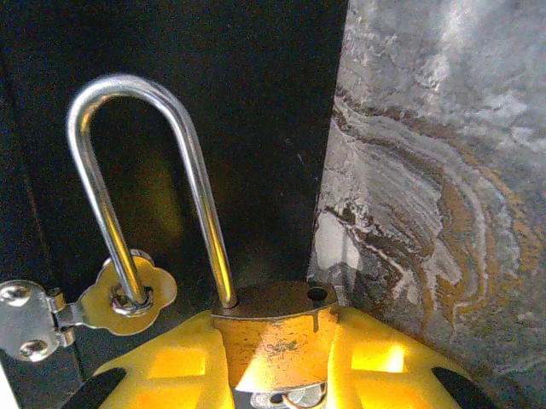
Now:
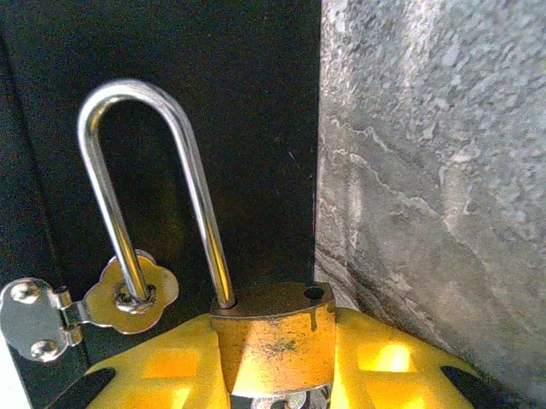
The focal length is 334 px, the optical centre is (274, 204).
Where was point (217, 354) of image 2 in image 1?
on the gripper
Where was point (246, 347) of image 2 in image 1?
moved
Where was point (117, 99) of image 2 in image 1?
moved
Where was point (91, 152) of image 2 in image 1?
moved
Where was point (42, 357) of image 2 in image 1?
moved
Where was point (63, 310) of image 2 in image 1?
moved
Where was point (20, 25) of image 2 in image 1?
out of view
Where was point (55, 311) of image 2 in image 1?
moved
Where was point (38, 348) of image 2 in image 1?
moved
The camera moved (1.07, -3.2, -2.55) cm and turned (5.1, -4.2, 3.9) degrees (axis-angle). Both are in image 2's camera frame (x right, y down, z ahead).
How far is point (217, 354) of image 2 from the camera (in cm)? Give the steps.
Match in image 1: it moves with the camera, so can't triangulate
Depth ~ 6.9 cm
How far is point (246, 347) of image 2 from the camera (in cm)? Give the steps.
Match in image 1: it moved, so can't triangulate
Depth ~ 7.8 cm
